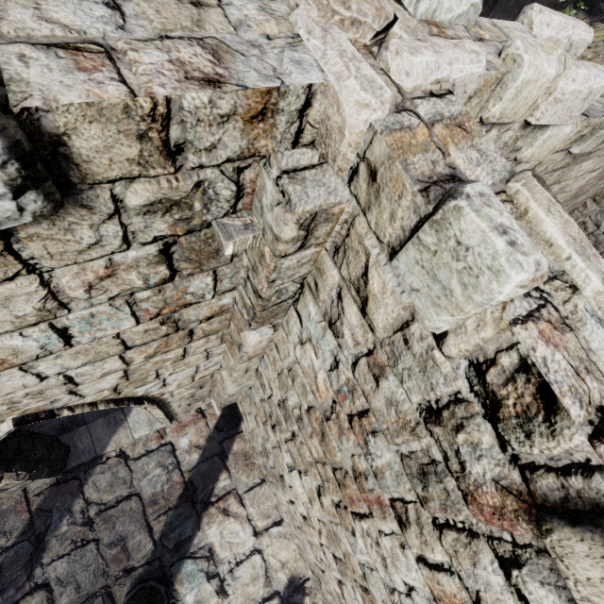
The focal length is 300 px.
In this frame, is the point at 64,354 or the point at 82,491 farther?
the point at 82,491

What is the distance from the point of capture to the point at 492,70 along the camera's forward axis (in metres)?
1.77

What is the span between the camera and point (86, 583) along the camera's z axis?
528cm

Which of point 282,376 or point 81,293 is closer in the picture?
point 81,293

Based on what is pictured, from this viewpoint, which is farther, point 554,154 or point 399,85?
point 554,154

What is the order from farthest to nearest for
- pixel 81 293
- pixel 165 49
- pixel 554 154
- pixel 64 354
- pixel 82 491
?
pixel 82 491 > pixel 554 154 > pixel 64 354 > pixel 81 293 > pixel 165 49

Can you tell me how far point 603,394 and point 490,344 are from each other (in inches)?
14.1

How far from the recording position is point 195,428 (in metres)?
6.71

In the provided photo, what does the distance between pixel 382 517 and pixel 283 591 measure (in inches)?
218

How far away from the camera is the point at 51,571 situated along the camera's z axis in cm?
525

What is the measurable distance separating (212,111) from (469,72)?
1346 millimetres

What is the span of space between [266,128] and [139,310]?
4.79ft

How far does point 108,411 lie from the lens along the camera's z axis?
646 centimetres

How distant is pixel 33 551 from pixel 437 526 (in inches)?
285

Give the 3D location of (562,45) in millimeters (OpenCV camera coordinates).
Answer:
(2162, -2123, 2502)

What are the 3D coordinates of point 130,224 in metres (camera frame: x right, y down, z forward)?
(-0.82, -0.37, 1.44)

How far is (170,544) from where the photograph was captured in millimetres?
5781

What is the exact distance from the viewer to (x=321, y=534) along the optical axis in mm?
3830

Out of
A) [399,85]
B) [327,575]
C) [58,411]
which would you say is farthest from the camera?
[327,575]

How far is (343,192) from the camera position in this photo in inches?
59.5

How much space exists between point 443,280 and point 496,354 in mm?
319

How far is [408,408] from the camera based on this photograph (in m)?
1.64

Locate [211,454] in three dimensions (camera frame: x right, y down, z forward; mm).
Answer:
(-1965, 3324, 6586)
